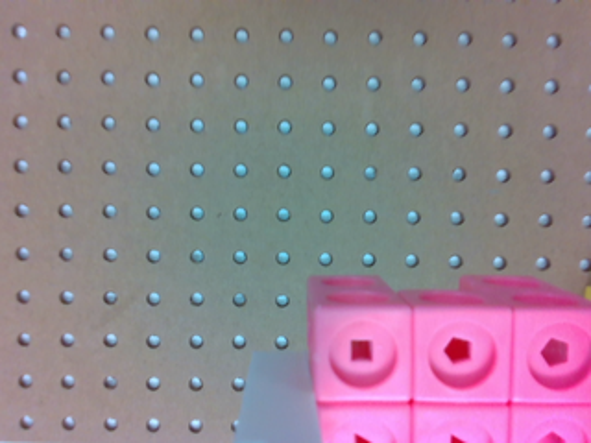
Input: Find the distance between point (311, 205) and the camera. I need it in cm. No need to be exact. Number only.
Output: 33
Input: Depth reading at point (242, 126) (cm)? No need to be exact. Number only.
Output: 33
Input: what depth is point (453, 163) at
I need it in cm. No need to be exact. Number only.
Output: 33
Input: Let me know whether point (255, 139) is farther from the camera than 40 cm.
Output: no
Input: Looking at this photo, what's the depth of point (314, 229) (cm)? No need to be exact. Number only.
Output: 33
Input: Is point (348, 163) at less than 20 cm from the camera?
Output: no
